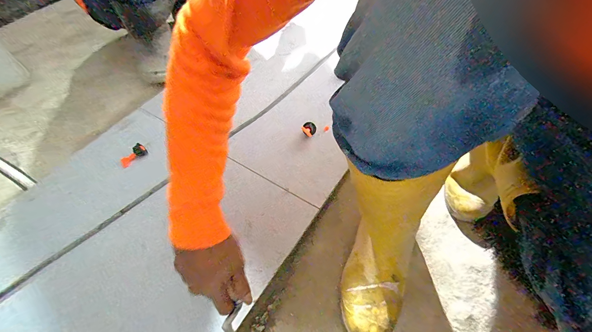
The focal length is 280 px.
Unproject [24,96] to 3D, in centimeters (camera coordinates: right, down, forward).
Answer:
(-88.0, -22.6, 90.6)

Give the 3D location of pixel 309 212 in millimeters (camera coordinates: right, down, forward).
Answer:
(28, 96, 582)

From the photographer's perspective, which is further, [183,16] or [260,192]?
[260,192]

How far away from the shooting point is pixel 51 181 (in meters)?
0.688

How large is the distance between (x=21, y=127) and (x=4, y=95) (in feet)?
0.556

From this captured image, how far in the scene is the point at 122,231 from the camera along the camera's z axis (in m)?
0.571

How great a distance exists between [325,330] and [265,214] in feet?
0.778

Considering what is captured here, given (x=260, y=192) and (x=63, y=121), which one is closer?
(x=260, y=192)

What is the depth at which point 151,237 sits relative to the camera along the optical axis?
55.4cm

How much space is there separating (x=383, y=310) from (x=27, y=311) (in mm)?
612

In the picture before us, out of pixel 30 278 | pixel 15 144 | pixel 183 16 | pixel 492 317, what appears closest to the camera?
pixel 183 16

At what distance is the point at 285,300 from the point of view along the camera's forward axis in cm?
50.4

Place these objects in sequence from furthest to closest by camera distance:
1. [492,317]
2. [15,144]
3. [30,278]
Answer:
[15,144]
[30,278]
[492,317]

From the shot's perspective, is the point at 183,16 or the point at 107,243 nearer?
the point at 183,16

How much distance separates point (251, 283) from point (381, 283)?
0.731 feet

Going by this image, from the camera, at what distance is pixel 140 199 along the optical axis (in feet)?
2.034

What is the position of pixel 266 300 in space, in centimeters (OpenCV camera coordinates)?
(-5.3, 24.0, 49.9)

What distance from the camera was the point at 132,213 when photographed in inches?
23.30

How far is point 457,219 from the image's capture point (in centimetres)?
55.6

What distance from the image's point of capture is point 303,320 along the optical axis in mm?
489

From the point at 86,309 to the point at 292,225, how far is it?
39.2cm

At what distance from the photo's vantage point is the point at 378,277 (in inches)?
18.28

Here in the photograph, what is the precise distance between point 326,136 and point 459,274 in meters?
0.399
